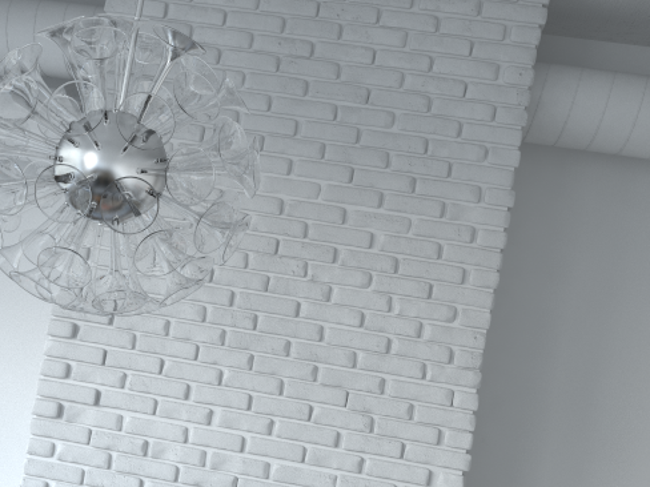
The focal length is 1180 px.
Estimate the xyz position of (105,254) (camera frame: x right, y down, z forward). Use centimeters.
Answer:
(-84, 4, 451)

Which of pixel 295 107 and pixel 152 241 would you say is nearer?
pixel 152 241

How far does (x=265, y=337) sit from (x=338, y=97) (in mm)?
943

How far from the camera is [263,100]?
14.9 ft

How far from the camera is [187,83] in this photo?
2027mm

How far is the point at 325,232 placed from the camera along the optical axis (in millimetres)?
4465

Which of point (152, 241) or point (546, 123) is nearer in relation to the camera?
point (152, 241)

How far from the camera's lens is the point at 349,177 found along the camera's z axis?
4.49m

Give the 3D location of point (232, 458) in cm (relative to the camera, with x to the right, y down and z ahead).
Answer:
(-35, 81, 439)

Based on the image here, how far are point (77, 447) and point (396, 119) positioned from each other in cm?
174

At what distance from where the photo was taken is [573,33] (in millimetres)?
5060

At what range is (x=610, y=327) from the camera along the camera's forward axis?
4.94m

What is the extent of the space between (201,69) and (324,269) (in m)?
2.23

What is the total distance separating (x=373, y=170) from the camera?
14.7 ft

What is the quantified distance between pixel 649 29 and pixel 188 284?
10.8 ft

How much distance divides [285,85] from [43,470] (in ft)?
5.71

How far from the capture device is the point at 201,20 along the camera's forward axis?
4.60 m

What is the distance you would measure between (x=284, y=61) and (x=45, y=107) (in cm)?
253

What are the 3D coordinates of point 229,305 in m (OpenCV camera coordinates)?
(-0.36, 0.23, 4.46)

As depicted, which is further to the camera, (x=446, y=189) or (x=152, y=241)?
(x=446, y=189)

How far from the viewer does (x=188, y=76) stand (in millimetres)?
2028
